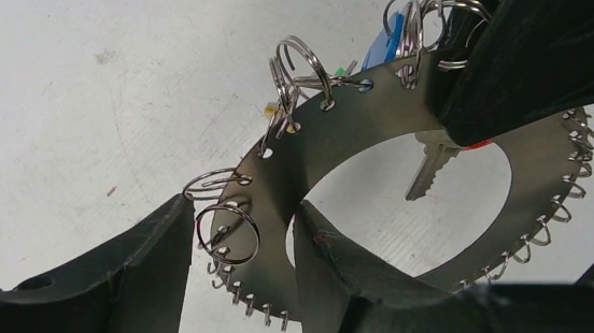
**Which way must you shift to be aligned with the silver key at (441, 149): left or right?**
Right

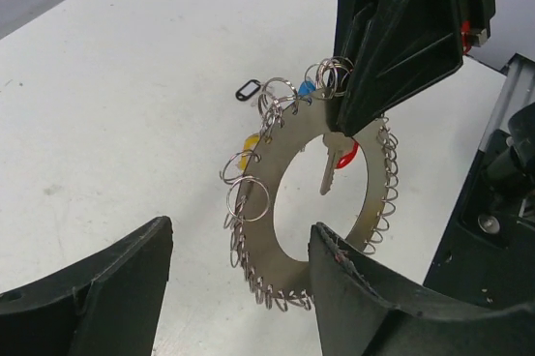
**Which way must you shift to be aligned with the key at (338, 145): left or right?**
Right

